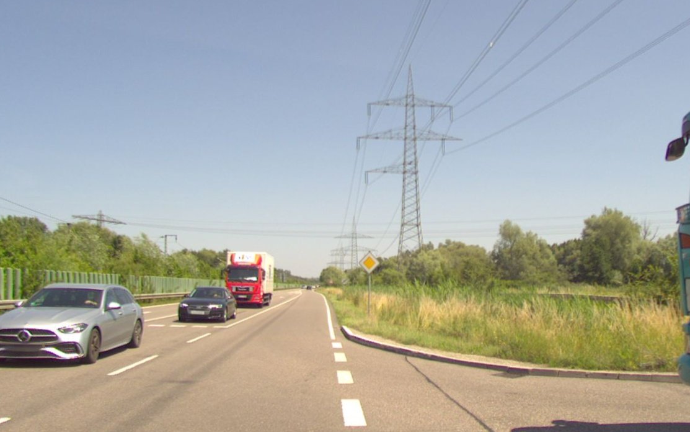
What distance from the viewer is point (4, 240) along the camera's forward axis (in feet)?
102

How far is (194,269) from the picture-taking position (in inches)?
2907

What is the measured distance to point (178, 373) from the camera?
10805 millimetres

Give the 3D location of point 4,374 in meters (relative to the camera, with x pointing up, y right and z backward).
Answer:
(-2.54, -5.57, -10.34)

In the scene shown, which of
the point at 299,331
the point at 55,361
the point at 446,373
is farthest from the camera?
the point at 299,331

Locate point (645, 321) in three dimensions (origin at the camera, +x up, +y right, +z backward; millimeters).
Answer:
(-2072, 6108, -12094)

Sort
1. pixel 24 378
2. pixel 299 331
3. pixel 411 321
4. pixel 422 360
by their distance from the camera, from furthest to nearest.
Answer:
pixel 299 331 > pixel 411 321 > pixel 422 360 > pixel 24 378

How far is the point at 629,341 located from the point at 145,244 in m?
54.5

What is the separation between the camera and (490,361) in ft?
40.2

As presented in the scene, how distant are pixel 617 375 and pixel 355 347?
7.92 meters

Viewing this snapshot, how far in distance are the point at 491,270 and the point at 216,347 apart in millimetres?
35567

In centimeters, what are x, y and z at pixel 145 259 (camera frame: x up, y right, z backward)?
(-375, -1696, -5408)

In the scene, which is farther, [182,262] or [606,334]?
[182,262]

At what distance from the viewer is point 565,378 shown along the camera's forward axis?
10001 mm

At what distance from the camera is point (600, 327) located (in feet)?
45.8

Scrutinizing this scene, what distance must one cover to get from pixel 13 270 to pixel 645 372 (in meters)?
29.6

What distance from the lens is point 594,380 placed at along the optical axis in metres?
9.74

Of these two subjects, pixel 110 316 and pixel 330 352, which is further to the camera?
pixel 330 352

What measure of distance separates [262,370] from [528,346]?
5252 mm

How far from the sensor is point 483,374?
427 inches

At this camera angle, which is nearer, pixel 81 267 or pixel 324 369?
pixel 324 369

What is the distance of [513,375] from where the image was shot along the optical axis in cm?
1066

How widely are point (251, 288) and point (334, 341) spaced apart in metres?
22.0
